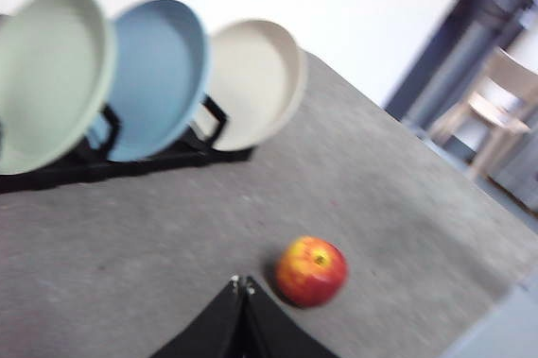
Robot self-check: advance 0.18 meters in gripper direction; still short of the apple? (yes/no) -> Yes
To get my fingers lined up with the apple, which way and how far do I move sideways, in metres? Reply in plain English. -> 0.072 meters right or so.
